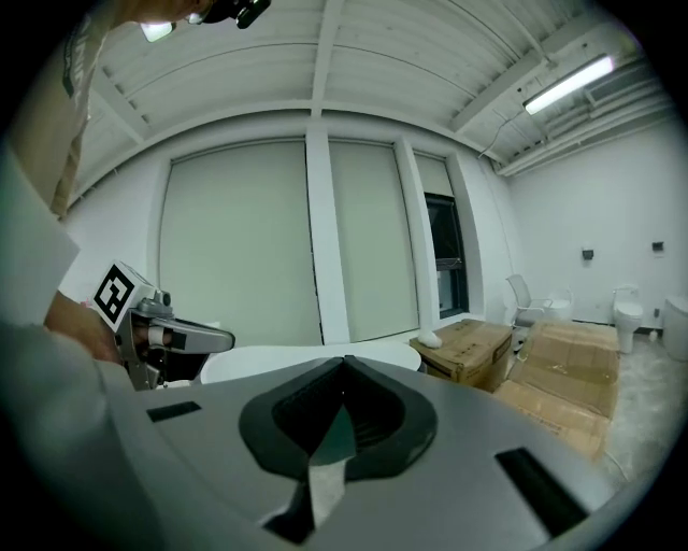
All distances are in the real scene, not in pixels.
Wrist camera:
[INFO] point 401,274–point 307,286 distance: 0.90m
[INFO] Distance (point 409,283, point 273,227): 1.39m
[INFO] point 367,193 distance from viewpoint: 1.52m
